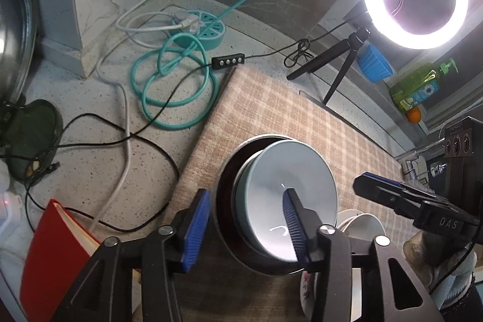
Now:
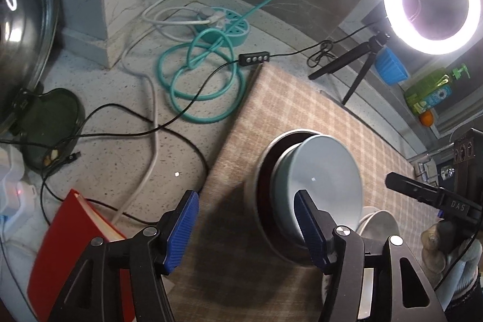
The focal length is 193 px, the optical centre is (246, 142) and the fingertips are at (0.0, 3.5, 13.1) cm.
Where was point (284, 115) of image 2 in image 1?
[257, 118]
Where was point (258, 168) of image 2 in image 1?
[220, 175]
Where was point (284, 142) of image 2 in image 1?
[249, 148]
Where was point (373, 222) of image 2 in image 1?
[355, 226]
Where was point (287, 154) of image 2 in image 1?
[251, 161]
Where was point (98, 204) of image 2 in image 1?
[76, 212]
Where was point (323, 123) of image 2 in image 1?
[300, 125]
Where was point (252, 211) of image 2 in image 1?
[213, 220]
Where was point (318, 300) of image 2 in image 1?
[298, 305]
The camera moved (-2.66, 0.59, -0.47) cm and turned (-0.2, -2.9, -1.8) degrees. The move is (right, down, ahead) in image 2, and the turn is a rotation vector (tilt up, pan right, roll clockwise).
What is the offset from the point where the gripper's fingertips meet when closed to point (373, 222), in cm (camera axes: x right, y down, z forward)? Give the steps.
Same point in image 1: (355, 226)
Lens distortion: too large to triangulate
Depth by eye ~ 24.1 cm
Right of the camera ~ 20.4 cm
Down from the camera ~ 12.8 cm
Offset = (right, down, depth) - fingertips = (20.4, 12.8, 24.1) - (0.0, 3.5, 13.1) = (20.4, 9.3, 11.0) cm
Between the fingers? no
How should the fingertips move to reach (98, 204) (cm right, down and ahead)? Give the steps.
Same point in image 1: (76, 212)
Lens distortion: too large to triangulate
Depth by eye ~ 17.2 cm
Right of the camera ~ -17.9 cm
Down from the camera ~ 7.4 cm
Offset = (right, down, depth) - fingertips = (-17.9, 7.4, 17.2) - (0.0, 3.5, 13.1) = (-17.9, 3.9, 4.1) cm
Between the fingers? no
